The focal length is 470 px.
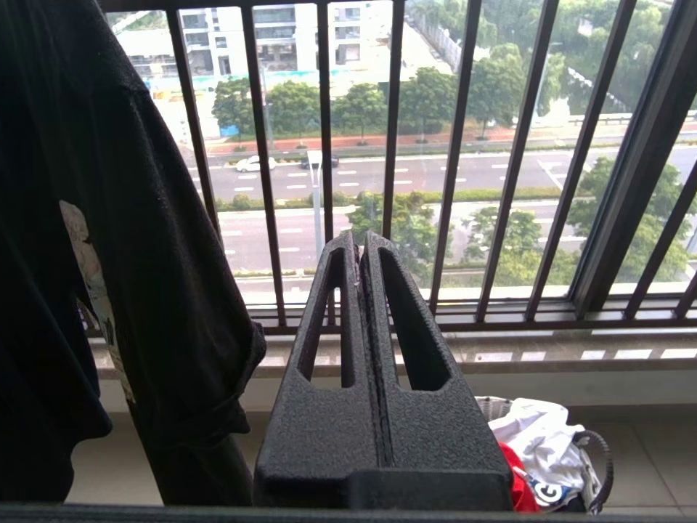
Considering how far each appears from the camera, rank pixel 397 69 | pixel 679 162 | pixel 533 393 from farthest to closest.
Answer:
pixel 533 393 > pixel 679 162 > pixel 397 69

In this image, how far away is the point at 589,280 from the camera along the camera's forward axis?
1181 mm

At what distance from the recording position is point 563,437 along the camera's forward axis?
2.998 feet

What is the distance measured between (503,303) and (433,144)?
499 mm

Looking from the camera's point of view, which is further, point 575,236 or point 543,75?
point 575,236

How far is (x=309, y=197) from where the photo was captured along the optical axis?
1011 mm

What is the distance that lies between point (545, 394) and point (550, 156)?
2.069 ft

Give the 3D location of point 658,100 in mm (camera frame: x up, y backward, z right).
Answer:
(300, -925, 573)

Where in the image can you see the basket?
[490, 407]

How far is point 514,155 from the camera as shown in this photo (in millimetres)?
961

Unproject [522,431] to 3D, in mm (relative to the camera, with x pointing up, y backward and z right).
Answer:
(-332, -949, 338)

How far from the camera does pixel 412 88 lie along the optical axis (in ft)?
2.859

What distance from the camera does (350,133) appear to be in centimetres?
91.9

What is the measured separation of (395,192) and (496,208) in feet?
0.745

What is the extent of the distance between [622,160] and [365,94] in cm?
56.5

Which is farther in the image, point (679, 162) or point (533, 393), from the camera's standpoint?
point (533, 393)

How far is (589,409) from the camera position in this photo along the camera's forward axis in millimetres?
1316

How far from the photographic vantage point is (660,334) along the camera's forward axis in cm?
124.3
